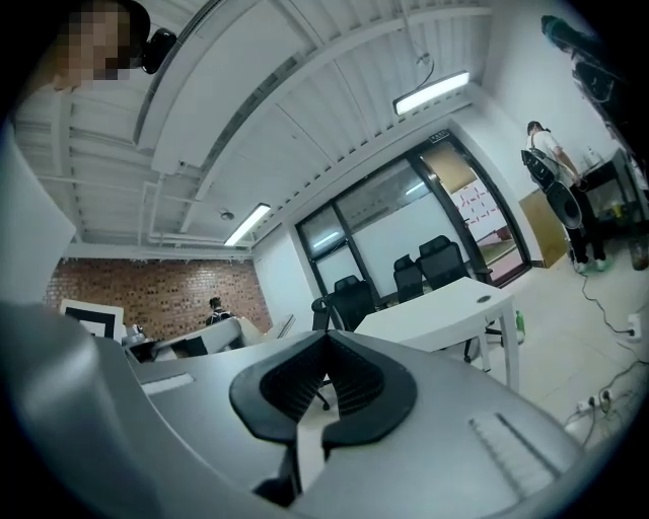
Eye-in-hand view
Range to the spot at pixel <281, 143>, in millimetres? 1574
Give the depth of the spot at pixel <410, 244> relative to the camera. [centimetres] 210.1
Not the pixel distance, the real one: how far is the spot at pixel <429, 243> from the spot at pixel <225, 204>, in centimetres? 280.5
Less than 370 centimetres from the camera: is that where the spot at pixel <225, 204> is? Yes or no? Yes.
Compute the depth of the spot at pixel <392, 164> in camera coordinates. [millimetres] 2206
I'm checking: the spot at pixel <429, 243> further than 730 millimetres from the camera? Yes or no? Yes.
